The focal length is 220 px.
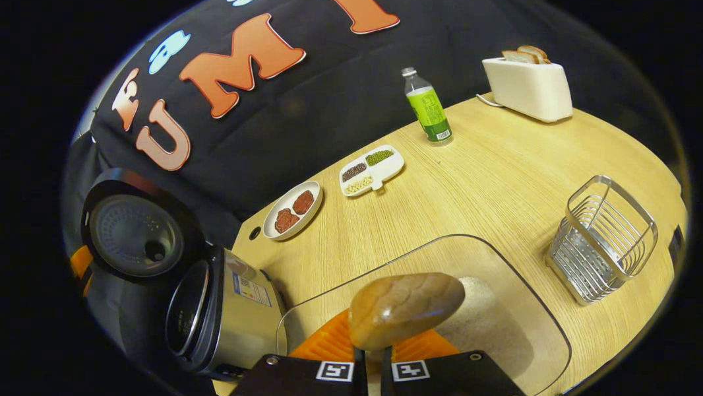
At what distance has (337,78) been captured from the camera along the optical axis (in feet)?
1.805

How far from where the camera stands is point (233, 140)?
2.081ft

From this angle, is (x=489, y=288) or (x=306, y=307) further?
(x=306, y=307)

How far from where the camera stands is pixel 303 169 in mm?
747

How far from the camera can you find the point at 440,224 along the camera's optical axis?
28.9 centimetres

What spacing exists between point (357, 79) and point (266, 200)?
2.025ft

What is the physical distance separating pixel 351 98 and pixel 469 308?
662mm

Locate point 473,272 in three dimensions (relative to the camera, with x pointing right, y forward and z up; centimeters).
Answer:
(14.2, 20.4, -9.8)

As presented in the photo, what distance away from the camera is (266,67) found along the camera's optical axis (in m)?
0.491

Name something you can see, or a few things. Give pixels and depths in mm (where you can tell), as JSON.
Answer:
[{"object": "rice cooker", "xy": [223, 313], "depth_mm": 177}, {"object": "green bottle", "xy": [428, 108], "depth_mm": 377}, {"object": "wooden spoon", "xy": [406, 308]}, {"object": "wire chopstick holder", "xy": [603, 237]}, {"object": "white toaster", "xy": [528, 82]}, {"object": "clear tray", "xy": [527, 319]}]

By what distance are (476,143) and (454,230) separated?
0.247 meters

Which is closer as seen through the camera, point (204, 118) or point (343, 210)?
point (343, 210)

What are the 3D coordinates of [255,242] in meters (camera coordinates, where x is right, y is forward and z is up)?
(-0.302, 0.600, -0.151)

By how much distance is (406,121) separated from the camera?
2.180 ft

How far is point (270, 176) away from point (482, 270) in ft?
2.430

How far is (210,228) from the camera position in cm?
92.8

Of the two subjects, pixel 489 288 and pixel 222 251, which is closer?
pixel 489 288

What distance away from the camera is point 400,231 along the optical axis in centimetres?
32.5
